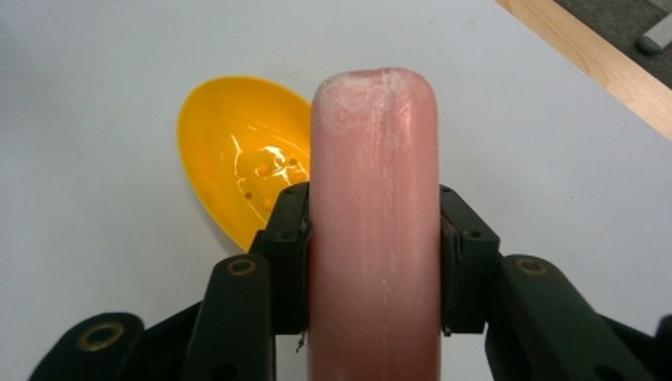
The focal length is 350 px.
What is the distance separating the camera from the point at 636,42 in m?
1.237

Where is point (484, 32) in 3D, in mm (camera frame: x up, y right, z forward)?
(120, 113, 261)

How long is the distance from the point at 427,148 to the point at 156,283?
7.42 inches

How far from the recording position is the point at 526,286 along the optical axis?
6.3 cm

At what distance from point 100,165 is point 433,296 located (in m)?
0.235

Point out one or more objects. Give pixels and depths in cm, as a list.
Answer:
- pink sausage [376,215]: 7.5 cm
- bowl [240,169]: 19.2 cm

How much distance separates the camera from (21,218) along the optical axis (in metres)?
0.215

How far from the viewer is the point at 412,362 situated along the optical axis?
0.074m

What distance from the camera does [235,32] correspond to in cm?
26.1

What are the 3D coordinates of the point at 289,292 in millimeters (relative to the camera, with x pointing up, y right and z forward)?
(-23, -10, 76)

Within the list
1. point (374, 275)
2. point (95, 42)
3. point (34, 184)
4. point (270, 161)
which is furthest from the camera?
point (95, 42)

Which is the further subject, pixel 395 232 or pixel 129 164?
pixel 129 164

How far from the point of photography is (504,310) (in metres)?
0.066

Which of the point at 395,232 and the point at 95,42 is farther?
the point at 95,42

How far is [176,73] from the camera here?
24.9cm

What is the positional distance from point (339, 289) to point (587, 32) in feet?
1.083

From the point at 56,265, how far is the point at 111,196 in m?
0.050

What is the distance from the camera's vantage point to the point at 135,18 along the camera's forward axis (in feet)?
0.874
